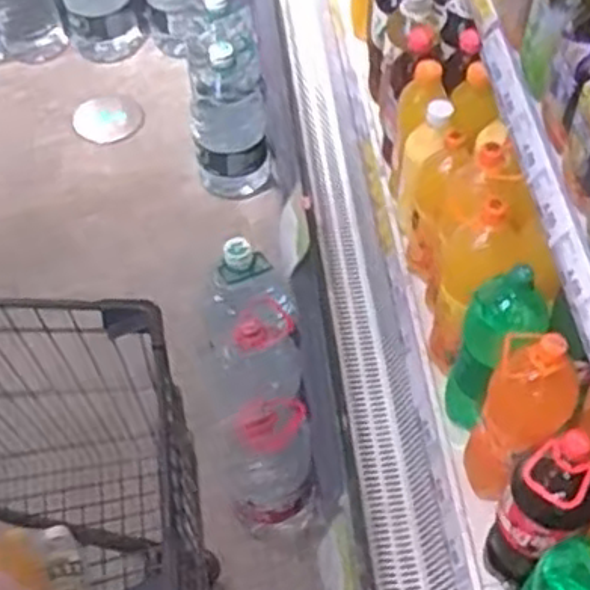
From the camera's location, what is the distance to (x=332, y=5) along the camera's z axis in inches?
75.72

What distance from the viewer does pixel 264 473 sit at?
1516 mm

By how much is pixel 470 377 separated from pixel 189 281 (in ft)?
2.842

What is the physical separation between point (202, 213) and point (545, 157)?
111.1 centimetres

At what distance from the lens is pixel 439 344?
4.134 ft

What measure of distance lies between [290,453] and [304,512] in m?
0.111

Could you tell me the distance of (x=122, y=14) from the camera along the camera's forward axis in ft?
7.447

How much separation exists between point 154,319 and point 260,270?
58.2 cm

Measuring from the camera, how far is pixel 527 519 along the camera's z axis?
3.158 ft

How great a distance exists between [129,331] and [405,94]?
64.2 centimetres

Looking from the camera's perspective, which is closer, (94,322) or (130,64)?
(94,322)

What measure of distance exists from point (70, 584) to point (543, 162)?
29.34 inches

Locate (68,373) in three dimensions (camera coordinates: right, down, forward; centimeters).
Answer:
(-26.7, 9.4, 105.5)

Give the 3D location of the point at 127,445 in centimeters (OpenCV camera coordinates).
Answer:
(-22.1, 20.1, 116.8)

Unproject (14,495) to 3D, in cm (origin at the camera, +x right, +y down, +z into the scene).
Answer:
(-37.9, 27.3, 119.6)

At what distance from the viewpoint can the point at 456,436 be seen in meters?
1.223

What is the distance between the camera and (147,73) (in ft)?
7.692

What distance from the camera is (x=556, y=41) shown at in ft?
3.240

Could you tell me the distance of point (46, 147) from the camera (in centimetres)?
219.1
